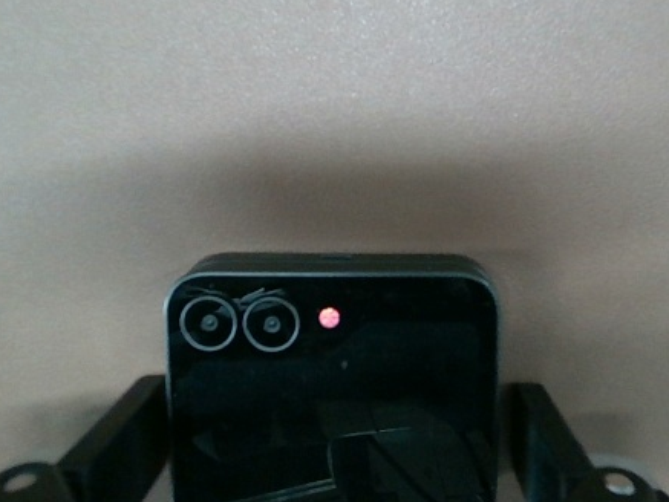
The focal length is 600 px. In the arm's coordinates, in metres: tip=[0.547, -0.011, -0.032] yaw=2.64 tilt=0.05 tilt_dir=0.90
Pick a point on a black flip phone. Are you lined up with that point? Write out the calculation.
Black flip phone: at (332, 380)
Spot straight below the gripper: (342, 393)
Error right in the picture ≈ 0.001 m
Error up in the picture ≈ 0.022 m
Picture right, in the arm's axes = (cos(yaw), sin(yaw)) = (cos(2.64), sin(2.64)) = (-0.877, 0.481)
Picture up, in the arm's axes = (-sin(yaw), cos(yaw)) = (-0.481, -0.877)
Move = error right · picture right + error up · picture up = 0.001 · (-0.877, 0.481) + 0.022 · (-0.481, -0.877) = (-0.011, -0.019) m
Goal = tip + move = (0.547, -0.011) + (-0.011, -0.019) = (0.536, -0.030) m
Length of the move = √((-0.011)² + (-0.019)²) = 0.022 m
Lined up (within 0.02 m)? 0.022 ≥ 0.02, so no
